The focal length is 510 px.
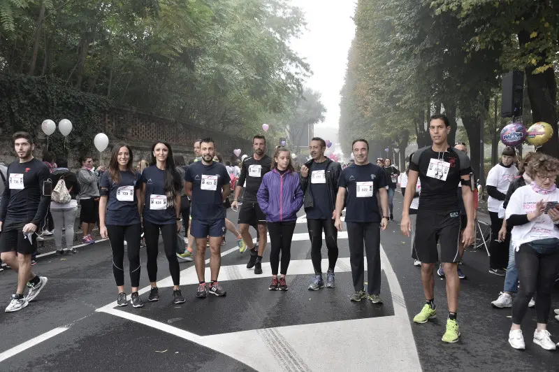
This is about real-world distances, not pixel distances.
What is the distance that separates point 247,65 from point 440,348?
24.5 meters

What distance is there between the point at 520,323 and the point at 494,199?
10.8ft

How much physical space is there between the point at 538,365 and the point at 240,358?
2344 mm

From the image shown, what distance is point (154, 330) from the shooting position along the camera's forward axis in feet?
16.0

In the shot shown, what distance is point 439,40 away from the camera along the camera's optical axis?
16531mm

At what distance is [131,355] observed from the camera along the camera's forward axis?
4.20 m

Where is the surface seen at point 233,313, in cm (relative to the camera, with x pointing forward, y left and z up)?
(543, 49, -135)

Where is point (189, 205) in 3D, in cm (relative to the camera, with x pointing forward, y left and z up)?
(960, 169, -37)

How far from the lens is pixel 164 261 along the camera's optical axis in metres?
8.62

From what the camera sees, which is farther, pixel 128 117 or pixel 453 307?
pixel 128 117

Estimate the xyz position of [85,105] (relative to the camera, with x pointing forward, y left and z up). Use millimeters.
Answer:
(18594, 7055, 2937)

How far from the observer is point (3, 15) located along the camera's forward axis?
10.7 meters

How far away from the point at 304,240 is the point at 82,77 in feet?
43.0

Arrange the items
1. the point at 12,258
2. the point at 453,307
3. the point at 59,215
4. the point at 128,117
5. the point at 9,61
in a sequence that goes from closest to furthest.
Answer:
the point at 453,307 < the point at 12,258 < the point at 59,215 < the point at 9,61 < the point at 128,117

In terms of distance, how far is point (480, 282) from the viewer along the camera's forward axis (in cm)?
693

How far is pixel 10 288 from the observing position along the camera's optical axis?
6840 millimetres

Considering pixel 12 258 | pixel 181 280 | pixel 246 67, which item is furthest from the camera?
pixel 246 67

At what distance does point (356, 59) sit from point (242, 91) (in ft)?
90.3

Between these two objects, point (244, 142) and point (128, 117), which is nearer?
point (128, 117)

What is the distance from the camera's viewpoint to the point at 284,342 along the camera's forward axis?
4504mm

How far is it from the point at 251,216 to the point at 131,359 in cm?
396

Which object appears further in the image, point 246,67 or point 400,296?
point 246,67

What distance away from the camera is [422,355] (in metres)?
4.19
